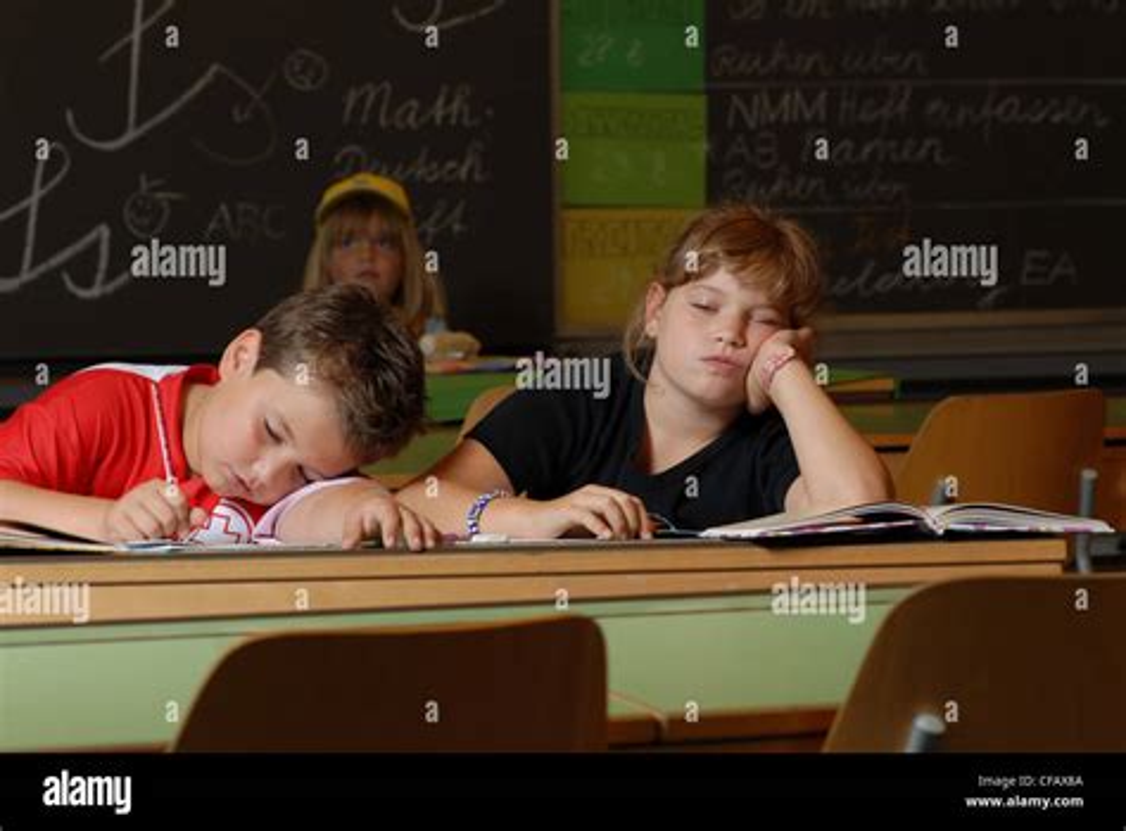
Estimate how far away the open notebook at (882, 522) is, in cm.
169.9
